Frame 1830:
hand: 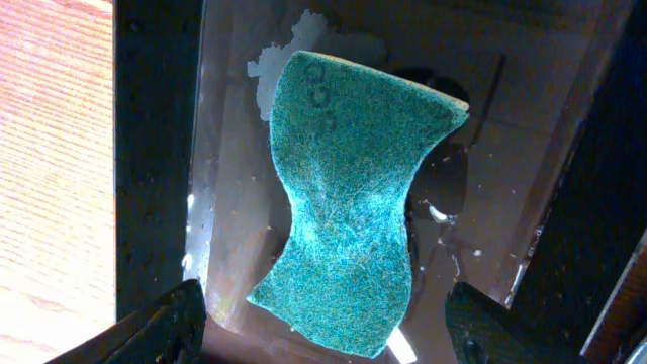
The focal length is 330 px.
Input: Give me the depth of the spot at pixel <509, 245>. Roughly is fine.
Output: 148 mm
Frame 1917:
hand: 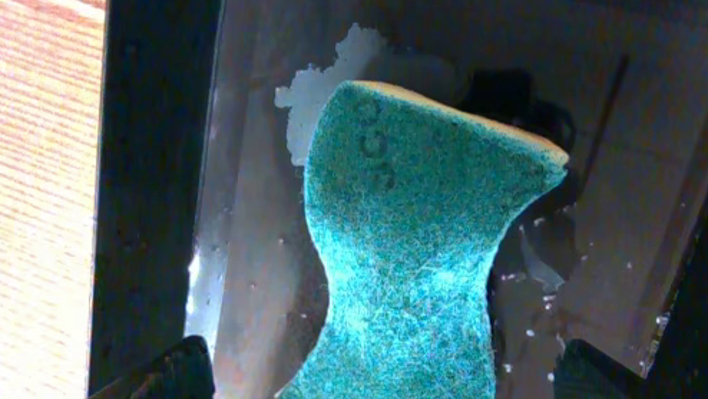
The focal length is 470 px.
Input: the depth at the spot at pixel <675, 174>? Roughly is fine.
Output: 136 mm
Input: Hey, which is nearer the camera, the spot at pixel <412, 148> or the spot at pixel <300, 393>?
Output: the spot at pixel <412, 148>
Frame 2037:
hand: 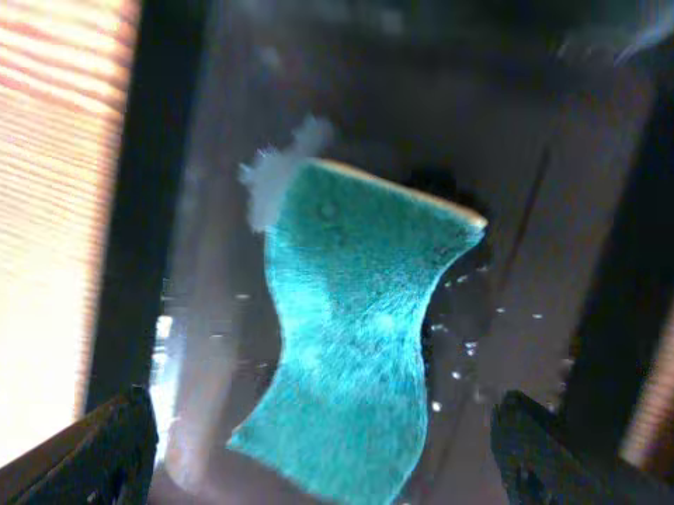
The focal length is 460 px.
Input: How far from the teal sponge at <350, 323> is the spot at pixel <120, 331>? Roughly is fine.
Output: 97 mm
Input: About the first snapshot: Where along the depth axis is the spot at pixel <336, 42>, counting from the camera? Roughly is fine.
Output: 142 mm
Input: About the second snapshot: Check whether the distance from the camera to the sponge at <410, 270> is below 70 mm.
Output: nope
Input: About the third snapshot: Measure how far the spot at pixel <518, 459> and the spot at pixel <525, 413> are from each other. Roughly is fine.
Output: 10 mm
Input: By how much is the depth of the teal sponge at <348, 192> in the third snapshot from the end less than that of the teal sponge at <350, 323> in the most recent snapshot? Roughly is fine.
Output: 34 mm
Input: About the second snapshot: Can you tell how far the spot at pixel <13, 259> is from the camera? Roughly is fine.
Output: 215 mm
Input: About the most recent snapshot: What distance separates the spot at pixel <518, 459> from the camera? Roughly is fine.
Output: 86 mm
